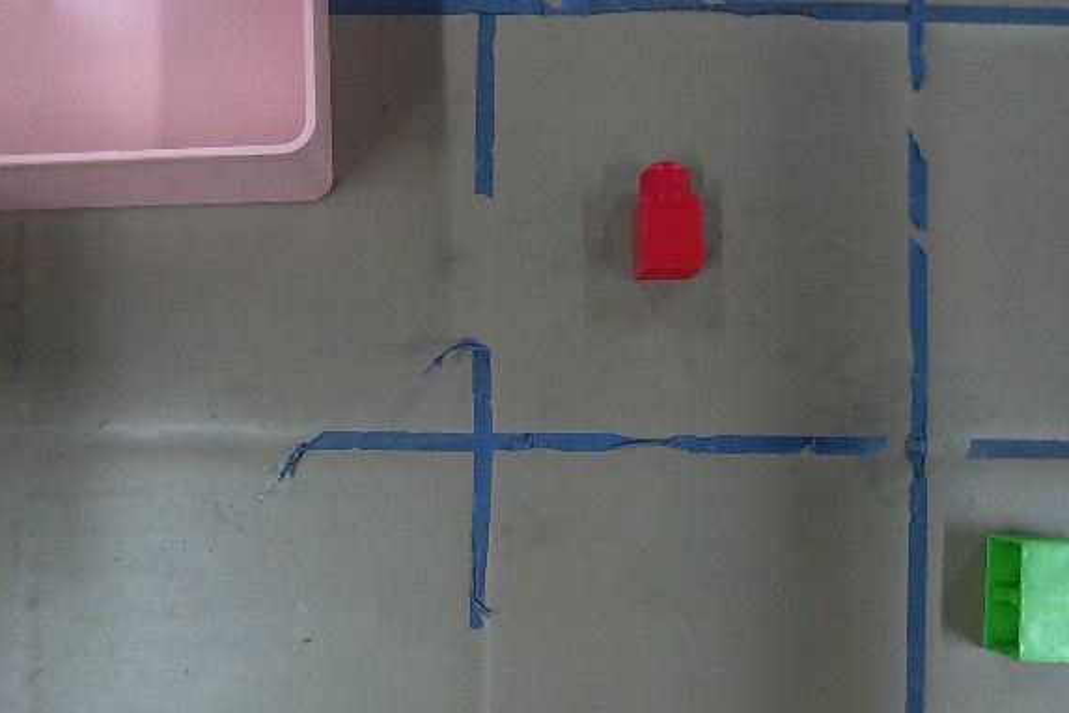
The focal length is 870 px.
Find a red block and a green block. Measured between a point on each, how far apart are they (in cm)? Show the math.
Red block: pixel (665, 224), depth ~ 44.4 cm
Green block: pixel (1028, 598), depth ~ 44.0 cm
Gap across the image ~ 26.5 cm
Depth gap = 44.4 - 44.0 = 0.4 cm
Distance = sqrt(gap across the image**2 + depth gap**2) = sqrt(26.5**2 + 0.4**2) = 26.5 cm
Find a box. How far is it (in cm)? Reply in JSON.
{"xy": [99, 178], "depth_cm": 40.3}
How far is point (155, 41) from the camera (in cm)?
47.3
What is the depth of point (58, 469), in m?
0.474
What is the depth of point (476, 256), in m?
0.474
